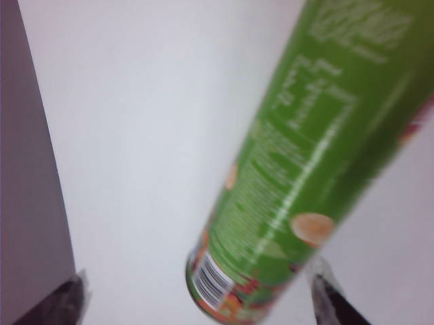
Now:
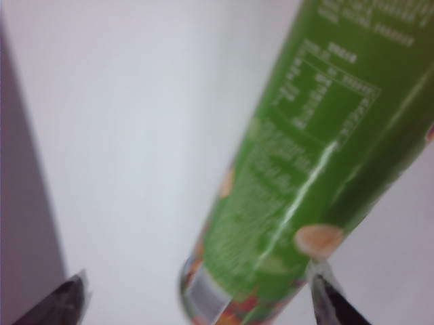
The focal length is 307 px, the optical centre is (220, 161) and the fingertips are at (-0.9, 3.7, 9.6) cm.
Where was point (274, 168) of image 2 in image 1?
[273, 163]
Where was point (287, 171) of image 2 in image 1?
[284, 166]
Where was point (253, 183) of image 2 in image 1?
[254, 177]
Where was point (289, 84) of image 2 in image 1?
[285, 92]
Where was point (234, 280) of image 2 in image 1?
[237, 265]
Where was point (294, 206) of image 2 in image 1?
[291, 197]
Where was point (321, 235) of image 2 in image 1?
[315, 224]
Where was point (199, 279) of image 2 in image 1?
[205, 264]
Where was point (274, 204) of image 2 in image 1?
[273, 195]
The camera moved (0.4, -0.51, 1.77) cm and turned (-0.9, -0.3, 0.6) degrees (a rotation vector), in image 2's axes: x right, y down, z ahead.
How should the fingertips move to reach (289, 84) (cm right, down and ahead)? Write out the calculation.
In image 1: (285, 92)
Lens distortion: small
Corrected for the turn = (285, 92) rotated by (0.9, 0.3, -0.6) degrees = (286, 86)
Shift in x = 286 - 289 = -3 px, too small to triangulate
Depth by eye ≈ 11.8 cm
Right of the camera = (x - centre x) × depth / focal length = (289 - 220) × 11.8 / 307 = 2.7 cm
Down from the camera = (y - centre y) × depth / focal length = (84 - 161) × 11.8 / 307 = -3.0 cm
From the fingertips = (right, down, depth) - fingertips = (2.7, -3.0, 11.8) - (-0.9, 3.7, 9.6) = (3.6, -6.7, 2.2) cm
Between the fingers? no
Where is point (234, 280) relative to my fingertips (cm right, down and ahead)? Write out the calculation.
In image 1: (237, 265)
Lens distortion: small
Corrected for the turn = (237, 265) rotated by (0.9, 0.3, -0.6) degrees = (240, 259)
Shift in y = 259 - 280 = -21 px
Pixels from centre = 259 - 161 = 98 px
Depth = (focal length × move down - pixels from centre × move ahead) / shift = (307 × (-0.51) - 98 × 1.77) / (-21) = (-156.57 - 173.46) / (-21) = -330.03 / (-21) = 15.7 cm
Right of the camera = (x - centre x) × depth / focal length = (234 - 220) × 15.7 / 307 = 0.7 cm
Down from the camera = (y - centre y) × depth / focal length = (280 - 161) × 15.7 / 307 = 6.1 cm
From the fingertips = (right, down, depth) - fingertips = (0.7, 6.1, 15.7) - (-0.9, 3.7, 9.6) = (1.6, 2.4, 6.1) cm
Between the fingers? no
